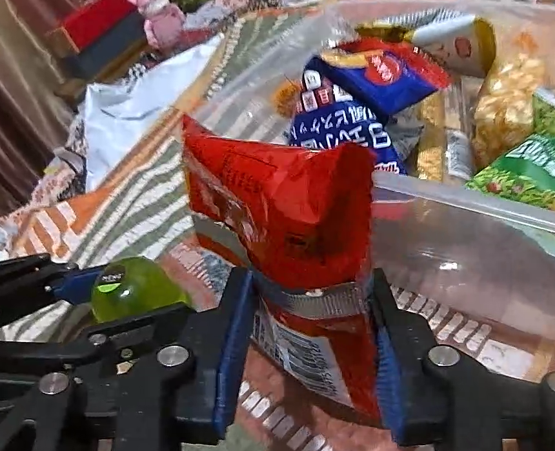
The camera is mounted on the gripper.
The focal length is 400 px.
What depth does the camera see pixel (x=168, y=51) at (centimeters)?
99.7 cm.

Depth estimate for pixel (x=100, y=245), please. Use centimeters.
27.8 cm.

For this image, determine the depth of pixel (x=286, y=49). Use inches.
8.7 in.

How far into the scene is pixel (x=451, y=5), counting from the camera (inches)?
7.5 in.

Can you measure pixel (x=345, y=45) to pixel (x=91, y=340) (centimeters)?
18.3 cm.

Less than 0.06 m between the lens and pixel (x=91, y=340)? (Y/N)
N.

